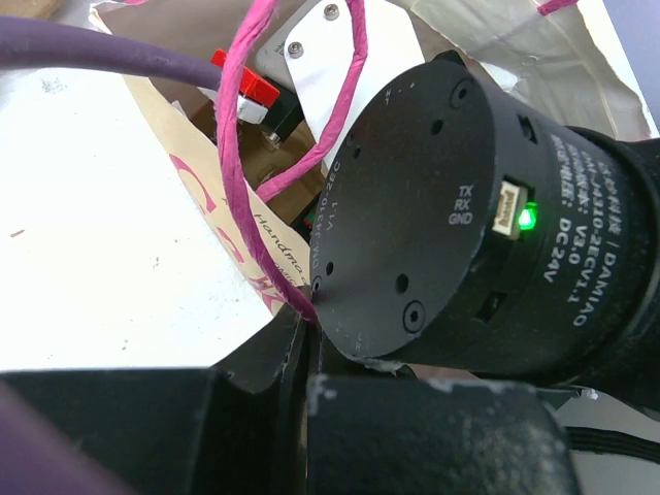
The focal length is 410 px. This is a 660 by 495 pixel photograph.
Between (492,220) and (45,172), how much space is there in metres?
0.391

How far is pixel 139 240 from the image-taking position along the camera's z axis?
36.8cm

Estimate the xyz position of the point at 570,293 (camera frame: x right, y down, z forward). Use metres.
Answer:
(0.050, 0.009, 0.083)

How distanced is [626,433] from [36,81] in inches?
29.59

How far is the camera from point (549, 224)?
0.080 metres

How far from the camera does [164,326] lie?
1.228ft

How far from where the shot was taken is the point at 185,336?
379mm

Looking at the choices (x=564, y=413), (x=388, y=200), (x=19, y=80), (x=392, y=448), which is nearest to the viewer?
(x=392, y=448)

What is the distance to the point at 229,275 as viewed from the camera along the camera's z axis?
39.1cm

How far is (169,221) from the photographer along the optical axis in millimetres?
374

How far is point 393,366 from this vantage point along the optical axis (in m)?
0.088

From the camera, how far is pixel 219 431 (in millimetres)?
40

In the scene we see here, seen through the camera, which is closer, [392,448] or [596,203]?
[392,448]

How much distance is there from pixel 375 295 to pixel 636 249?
0.057m

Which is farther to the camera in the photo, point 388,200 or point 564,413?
point 564,413

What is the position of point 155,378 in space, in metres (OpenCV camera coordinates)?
(-0.014, 0.010, 0.033)

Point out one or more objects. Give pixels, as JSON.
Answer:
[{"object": "pink handle", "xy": [232, 174]}]

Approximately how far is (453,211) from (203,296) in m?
0.338
